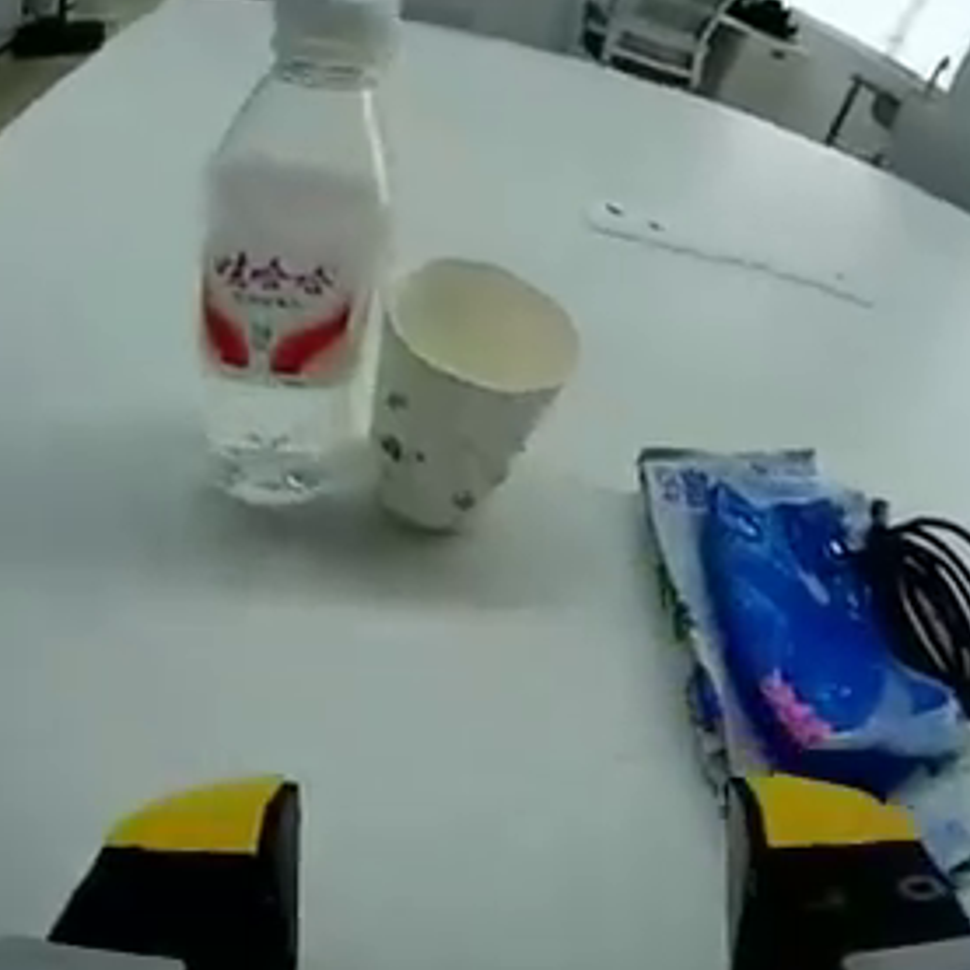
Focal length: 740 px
### If the white paper cup were pushed toward the left edge of the photo, would it get horizontally farther from the bottle at pixel (295, 180)?
a: no
b: yes
a

### Is the claim 'the bottle at pixel (295, 180) is not on the left side of the photo' correct?
a: no
b: yes
a

### Considering only the bottle at pixel (295, 180) and the white paper cup, is the white paper cup in the background or the foreground?
a: the foreground
b: the background
b

### Raising the minimum range of a depth filter until one of the bottle at pixel (295, 180) or the white paper cup is dropped, which goes first?
a: the bottle
b: the white paper cup
a

